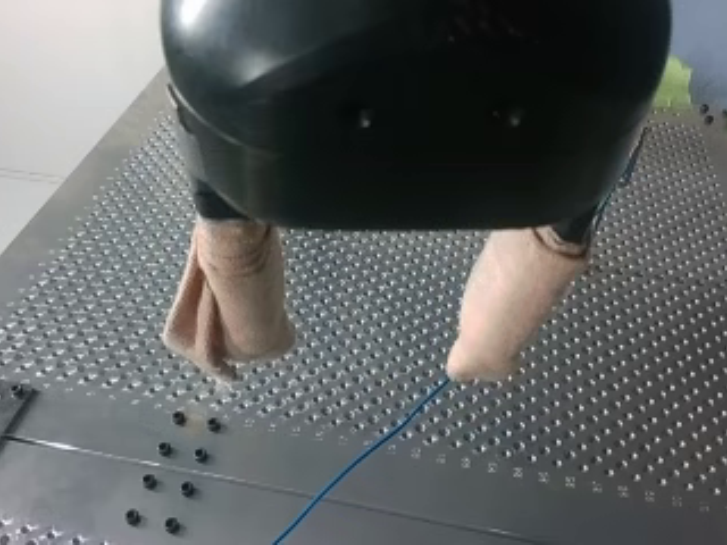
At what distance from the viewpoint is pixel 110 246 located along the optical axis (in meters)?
0.726

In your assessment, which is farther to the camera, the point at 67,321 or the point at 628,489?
the point at 67,321

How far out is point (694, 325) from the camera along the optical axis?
2.210 feet

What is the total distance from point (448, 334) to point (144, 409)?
28.2 cm

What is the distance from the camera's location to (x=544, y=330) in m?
0.662

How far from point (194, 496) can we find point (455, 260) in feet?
1.194

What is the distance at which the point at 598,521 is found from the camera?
1.687 ft

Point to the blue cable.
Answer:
(357, 462)

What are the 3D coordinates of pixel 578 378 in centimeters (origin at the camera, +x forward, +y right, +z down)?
(61.8, 19.0, 9.4)

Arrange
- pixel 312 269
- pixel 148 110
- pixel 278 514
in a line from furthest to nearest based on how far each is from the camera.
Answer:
1. pixel 148 110
2. pixel 312 269
3. pixel 278 514

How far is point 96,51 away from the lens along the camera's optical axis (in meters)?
1.596

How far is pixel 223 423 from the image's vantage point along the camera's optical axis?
1.845ft

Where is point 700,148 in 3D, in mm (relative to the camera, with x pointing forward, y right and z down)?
(922, 437, -160)

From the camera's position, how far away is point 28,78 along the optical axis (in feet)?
5.531

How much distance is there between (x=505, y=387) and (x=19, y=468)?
1.320 ft

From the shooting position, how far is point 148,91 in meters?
0.979

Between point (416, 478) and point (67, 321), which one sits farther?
point (67, 321)

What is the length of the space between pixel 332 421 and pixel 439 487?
0.334 feet
